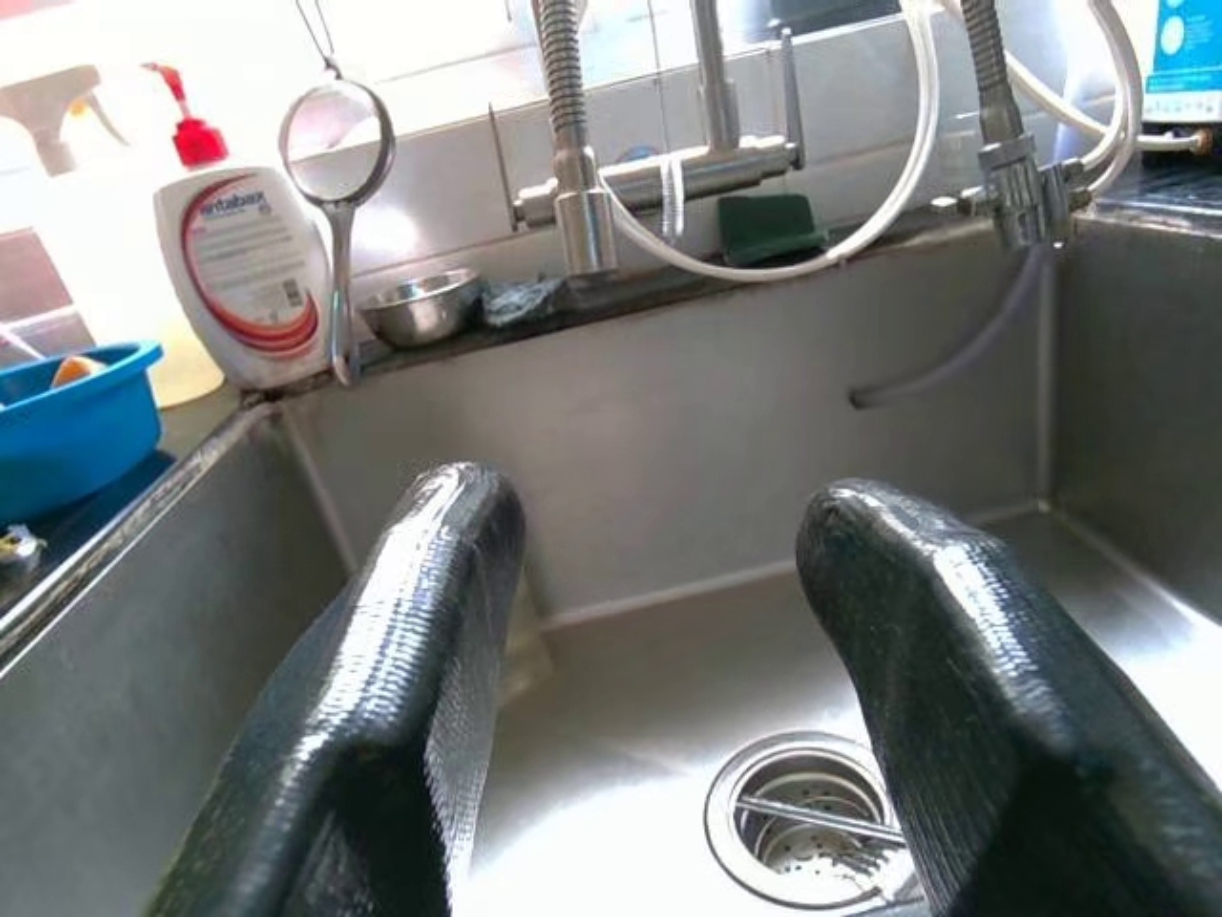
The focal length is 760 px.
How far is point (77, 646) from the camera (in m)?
0.279
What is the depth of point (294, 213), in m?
0.477
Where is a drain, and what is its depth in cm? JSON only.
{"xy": [829, 870], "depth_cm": 38.2}
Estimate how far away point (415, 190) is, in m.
0.520
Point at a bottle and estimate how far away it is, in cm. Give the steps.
Position in the image: (243, 253)
Endpoints: (170, 69), (295, 379)
Size in the image = sqrt((295 - 170)^2 + (379 - 69)^2) = 334 px
Actual size: about 19.5 cm
Depth = focal length * actual size / size in the image = 760 * 19.5 / 334 = 44.4 cm
